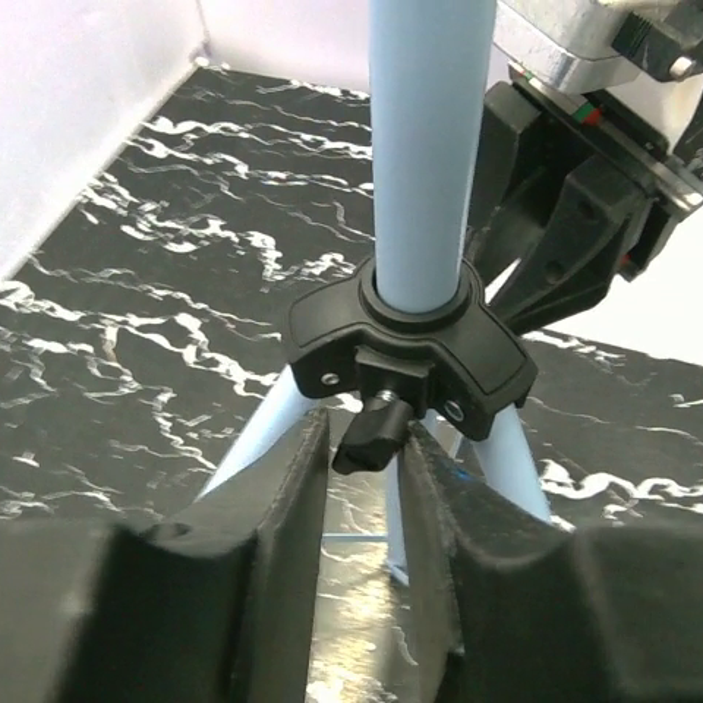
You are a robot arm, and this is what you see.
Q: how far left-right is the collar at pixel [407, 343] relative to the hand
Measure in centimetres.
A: 1.1cm to the right.
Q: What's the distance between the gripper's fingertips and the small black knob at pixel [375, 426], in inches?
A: Roughly 0.9in.
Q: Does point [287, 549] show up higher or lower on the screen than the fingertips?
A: Lower.
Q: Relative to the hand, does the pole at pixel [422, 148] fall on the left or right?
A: Right.
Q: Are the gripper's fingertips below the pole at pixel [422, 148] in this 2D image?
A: Yes.
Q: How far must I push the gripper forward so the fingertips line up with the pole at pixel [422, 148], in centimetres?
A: Roughly 0.8cm.
